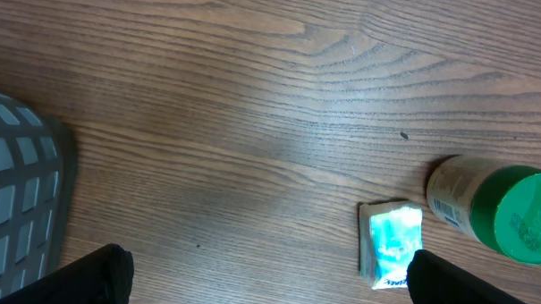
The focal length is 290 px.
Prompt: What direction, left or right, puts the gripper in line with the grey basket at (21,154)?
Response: Left

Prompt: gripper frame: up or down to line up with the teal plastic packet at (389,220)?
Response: Down

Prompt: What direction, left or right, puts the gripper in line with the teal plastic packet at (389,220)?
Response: Right

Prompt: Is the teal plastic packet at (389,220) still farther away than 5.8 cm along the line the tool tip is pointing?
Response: Yep

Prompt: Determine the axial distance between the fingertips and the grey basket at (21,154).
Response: 3.5 in

